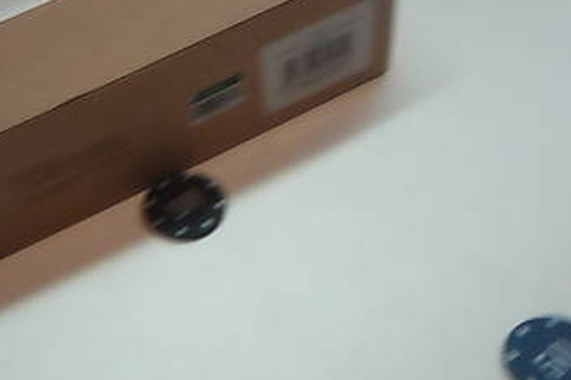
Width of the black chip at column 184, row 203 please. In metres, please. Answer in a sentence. The true width of the black chip at column 184, row 203 is 0.036m.
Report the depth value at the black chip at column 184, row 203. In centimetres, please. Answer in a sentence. The black chip at column 184, row 203 is at a depth of 35.6cm.
